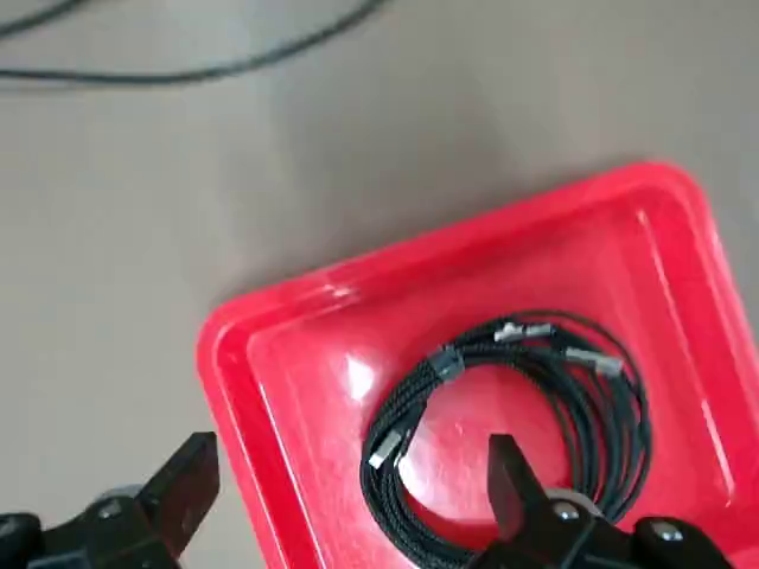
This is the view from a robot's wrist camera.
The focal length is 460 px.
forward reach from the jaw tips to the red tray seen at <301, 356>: 17.1 cm.
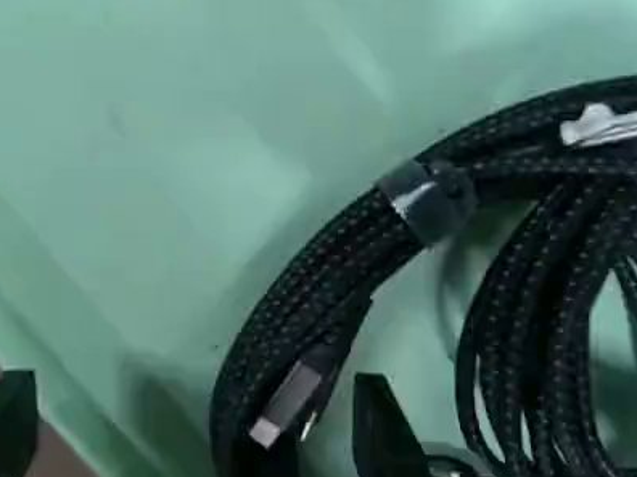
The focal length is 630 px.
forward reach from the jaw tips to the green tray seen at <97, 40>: 2.2 cm.
